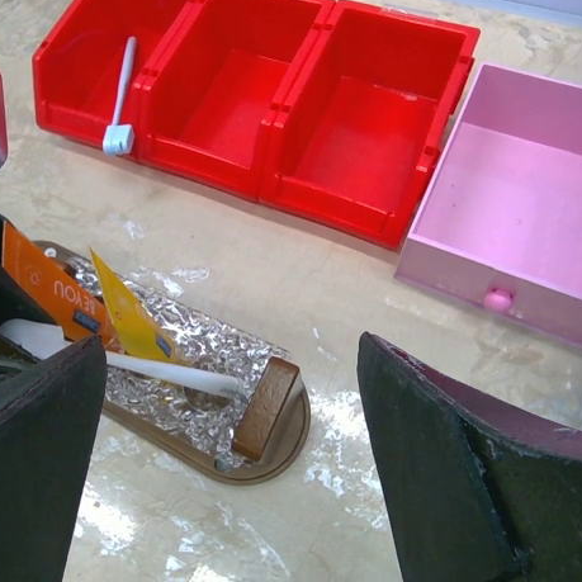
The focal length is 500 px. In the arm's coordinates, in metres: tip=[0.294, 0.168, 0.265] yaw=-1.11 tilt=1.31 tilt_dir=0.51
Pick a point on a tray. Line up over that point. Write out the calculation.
Tray: at (298, 433)
Going straight down, the gripper lands at: (274, 423)
Gap right in the picture ≈ 0.009 m
Gap up in the picture ≈ 0.005 m
Picture right, in the arm's axes = (cos(yaw), sin(yaw)) = (cos(-1.11), sin(-1.11)) = (0.445, -0.896)
Picture up, in the arm's axes = (-sin(yaw), cos(yaw)) = (0.896, 0.445)
Move = gap right * picture right + gap up * picture up = 0.009 * (0.445, -0.896) + 0.005 * (0.896, 0.445) = (0.008, -0.006) m
New position = tip + move = (0.294, 0.168) + (0.008, -0.006) = (0.302, 0.162) m
Length of the move = sqrt(0.008^2 + (-0.006)^2) = 0.010 m
Lined up before the move (within 0.02 m)? 0.010 < 0.02, so yes
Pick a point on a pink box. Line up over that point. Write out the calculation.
Pink box: at (535, 189)
Going straight down, the gripper lands at: (274, 423)
Gap right in the picture ≈ 0.216 m
Gap up in the picture ≈ 0.200 m
Picture right, in the arm's axes = (cos(yaw), sin(yaw)) = (cos(-1.11), sin(-1.11)) = (0.445, -0.896)
Picture up, in the arm's axes = (-sin(yaw), cos(yaw)) = (0.896, 0.445)
Move = gap right * picture right + gap up * picture up = 0.216 * (0.445, -0.896) + 0.200 * (0.896, 0.445) = (0.275, -0.105) m
New position = tip + move = (0.294, 0.168) + (0.275, -0.105) = (0.569, 0.063) m
Length of the move = sqrt(0.275^2 + (-0.105)^2) = 0.294 m
Lined up before the move (within 0.02 m)? 0.294 >= 0.02, so no
